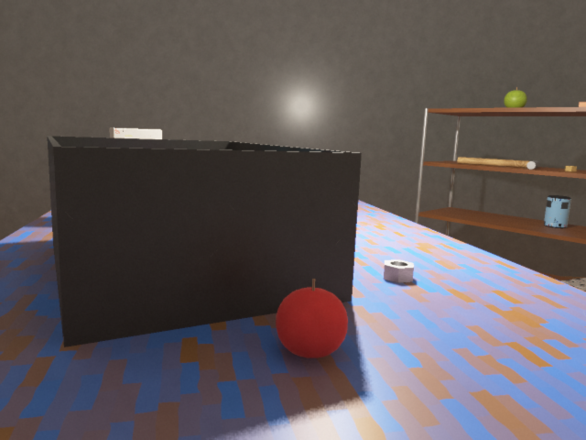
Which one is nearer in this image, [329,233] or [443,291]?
[329,233]

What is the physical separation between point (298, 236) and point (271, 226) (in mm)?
35

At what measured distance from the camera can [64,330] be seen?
0.40 m

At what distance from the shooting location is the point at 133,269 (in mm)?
414

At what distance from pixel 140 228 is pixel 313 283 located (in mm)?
160

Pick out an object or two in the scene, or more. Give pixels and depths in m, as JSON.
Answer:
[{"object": "nut", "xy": [397, 271], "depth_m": 0.611}]

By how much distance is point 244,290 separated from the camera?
0.47 meters

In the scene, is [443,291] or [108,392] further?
[443,291]

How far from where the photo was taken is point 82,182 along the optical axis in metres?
0.38

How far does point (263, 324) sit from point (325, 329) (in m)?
0.11

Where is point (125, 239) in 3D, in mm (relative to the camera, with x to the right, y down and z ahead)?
(-146, 17, 407)

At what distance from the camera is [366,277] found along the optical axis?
2.076ft

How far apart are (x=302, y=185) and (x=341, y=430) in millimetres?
249

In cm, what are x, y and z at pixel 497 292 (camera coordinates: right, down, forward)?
(25.9, 9.2, 58.9)

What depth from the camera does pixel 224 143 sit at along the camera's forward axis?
0.84 meters

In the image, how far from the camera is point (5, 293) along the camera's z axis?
0.52 meters

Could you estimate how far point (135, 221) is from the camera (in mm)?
408

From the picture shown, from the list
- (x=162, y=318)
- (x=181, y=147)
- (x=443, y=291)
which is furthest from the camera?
(x=181, y=147)
